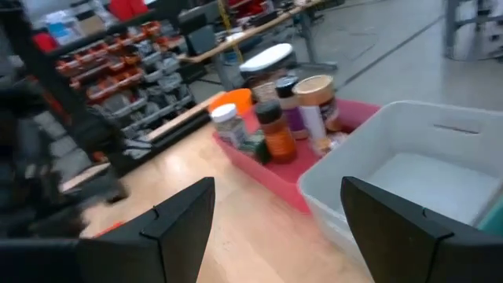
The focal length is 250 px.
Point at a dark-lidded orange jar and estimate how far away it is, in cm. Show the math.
Location: (280, 141)
Endpoints: (264, 102), (288, 162)
Size in pixels = √((288 − 264)² + (162 − 102)²) = 65 px
Physical size ≈ 11.1 cm
Depth = focal length × physical size ÷ size in pixels = 250 × 11.1 ÷ 65 = 42.7 cm
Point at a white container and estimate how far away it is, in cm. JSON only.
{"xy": [423, 150], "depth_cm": 33.4}
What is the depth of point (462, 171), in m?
0.30
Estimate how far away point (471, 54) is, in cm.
212.1
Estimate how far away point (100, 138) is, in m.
0.57
